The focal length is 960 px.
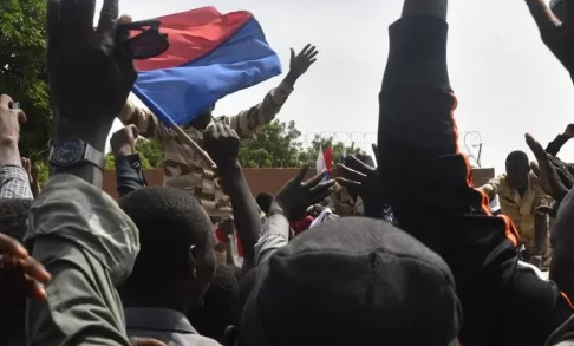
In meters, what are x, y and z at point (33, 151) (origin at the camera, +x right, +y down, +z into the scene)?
(-6.17, -0.52, 23.58)

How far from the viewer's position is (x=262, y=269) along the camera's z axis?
1.62 meters

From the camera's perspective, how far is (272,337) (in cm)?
147

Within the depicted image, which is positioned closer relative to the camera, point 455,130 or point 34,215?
point 34,215

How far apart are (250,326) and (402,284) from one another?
0.26 meters

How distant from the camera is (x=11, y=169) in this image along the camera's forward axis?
3.50 metres

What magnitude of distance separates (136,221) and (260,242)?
2.19 feet

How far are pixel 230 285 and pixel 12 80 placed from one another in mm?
21760

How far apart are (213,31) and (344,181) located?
3.94 metres

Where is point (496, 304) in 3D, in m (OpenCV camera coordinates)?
(0.45, 0.28, 2.06)

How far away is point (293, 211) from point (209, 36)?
3590 millimetres

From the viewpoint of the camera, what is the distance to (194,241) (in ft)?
9.76

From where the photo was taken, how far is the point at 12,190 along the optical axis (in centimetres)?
345

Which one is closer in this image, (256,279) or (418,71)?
(256,279)

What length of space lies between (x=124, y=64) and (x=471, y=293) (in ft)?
2.85

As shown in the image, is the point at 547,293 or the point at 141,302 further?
the point at 141,302

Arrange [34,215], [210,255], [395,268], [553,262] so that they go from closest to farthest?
[395,268] < [34,215] < [553,262] < [210,255]

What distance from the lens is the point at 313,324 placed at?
141 cm

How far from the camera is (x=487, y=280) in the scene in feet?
6.72

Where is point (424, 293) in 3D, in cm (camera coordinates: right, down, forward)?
(21, 18, 145)

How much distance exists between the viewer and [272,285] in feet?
4.88

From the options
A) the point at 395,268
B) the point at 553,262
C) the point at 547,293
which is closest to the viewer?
the point at 395,268

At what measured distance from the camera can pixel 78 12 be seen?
1.90 metres
